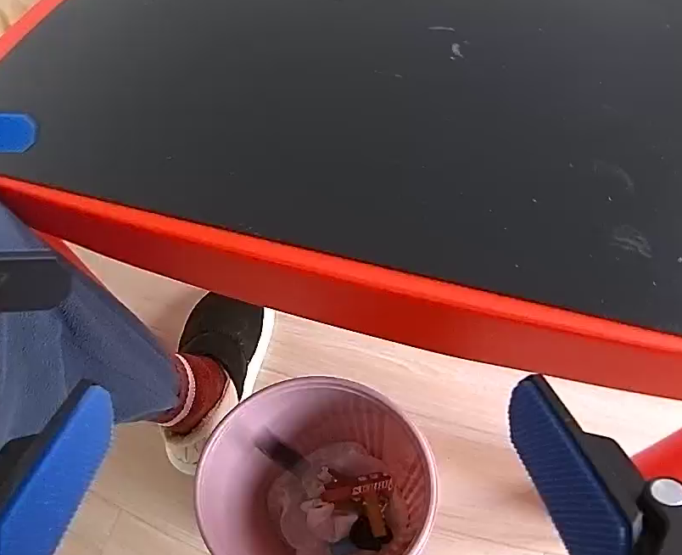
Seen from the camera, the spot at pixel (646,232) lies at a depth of 8.1 inches.
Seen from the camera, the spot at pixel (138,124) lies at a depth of 11.1 inches.
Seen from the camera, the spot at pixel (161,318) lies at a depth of 29.8 inches.
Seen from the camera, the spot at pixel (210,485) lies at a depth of 17.3 inches.
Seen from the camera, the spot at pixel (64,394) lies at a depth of 12.0 inches.
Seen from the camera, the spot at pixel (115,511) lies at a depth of 23.9 inches.
